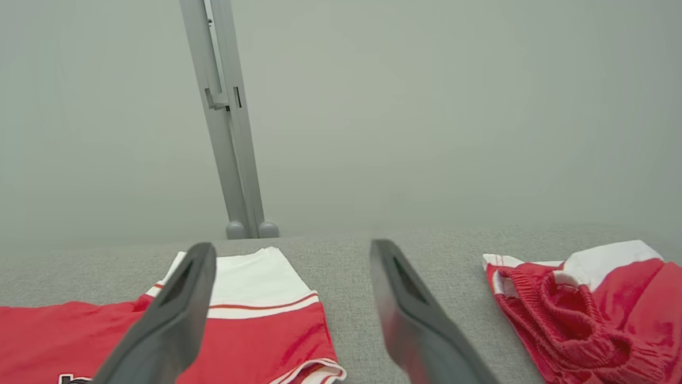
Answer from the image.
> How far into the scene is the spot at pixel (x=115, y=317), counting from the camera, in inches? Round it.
12 inches
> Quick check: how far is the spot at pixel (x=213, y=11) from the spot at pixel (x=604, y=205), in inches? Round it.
30 inches
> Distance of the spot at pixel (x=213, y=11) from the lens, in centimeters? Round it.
62 centimeters
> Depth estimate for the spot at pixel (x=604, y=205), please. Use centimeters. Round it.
76 centimeters
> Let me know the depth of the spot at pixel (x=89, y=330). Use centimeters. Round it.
30 centimeters
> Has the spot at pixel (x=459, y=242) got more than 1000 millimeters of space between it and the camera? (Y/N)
N
